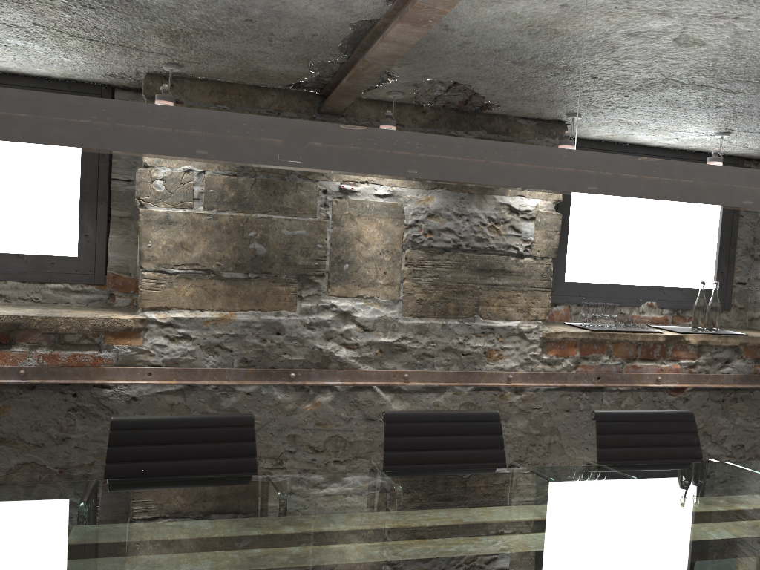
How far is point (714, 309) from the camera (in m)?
3.766
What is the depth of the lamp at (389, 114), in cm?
299.0
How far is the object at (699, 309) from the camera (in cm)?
377.9
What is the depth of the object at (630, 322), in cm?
373.6
